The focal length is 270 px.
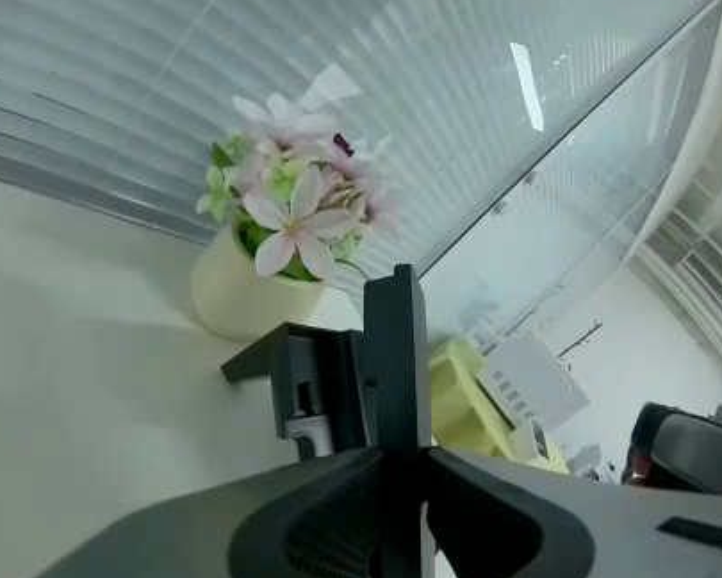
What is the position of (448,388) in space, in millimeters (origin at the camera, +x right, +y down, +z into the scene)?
(248, 285, 712)

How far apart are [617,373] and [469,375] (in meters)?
3.030

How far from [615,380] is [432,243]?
3.411 meters

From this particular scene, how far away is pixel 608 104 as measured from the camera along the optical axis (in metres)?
0.411

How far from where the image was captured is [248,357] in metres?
0.176

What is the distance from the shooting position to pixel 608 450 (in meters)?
2.027

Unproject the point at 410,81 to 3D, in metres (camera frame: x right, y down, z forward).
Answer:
(0.055, -0.267, 0.299)

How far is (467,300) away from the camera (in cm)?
82.2

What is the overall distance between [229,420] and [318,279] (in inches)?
5.67

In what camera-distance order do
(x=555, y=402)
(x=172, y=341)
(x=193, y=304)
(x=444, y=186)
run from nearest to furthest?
1. (x=172, y=341)
2. (x=193, y=304)
3. (x=444, y=186)
4. (x=555, y=402)

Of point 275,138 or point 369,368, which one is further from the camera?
point 275,138

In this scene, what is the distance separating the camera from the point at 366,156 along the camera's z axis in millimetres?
240

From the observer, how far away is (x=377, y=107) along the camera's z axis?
12.28 inches

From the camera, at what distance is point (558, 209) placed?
66.7 cm

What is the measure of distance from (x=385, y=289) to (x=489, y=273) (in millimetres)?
747

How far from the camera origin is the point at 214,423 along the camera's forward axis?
169mm

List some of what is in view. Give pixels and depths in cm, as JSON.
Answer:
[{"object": "black handset", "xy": [400, 391], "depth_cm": 9.8}]

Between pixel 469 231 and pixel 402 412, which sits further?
pixel 469 231
